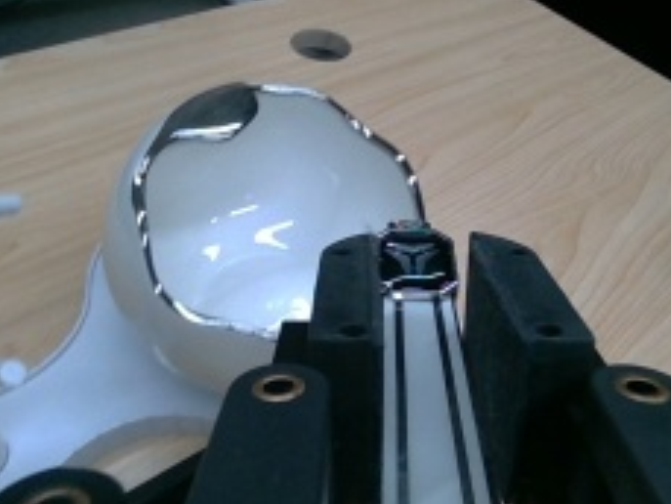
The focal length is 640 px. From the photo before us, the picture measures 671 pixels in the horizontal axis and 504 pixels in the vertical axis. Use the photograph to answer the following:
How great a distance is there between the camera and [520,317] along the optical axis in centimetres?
7.9

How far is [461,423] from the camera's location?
0.084 m

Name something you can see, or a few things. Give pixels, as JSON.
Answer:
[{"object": "gleaming bowl", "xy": [244, 232]}]

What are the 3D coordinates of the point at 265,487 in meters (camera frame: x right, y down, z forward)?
(-0.006, 0.021, 0.056)

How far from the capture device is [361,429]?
3.06 inches

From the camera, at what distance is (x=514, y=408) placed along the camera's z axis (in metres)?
0.078

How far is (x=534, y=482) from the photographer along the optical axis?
0.080m

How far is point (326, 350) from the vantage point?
7.7 cm

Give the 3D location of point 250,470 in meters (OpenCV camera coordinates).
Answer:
(-0.008, 0.020, 0.058)

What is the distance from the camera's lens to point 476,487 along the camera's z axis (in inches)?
2.95

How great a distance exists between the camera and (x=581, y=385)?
7.4 cm
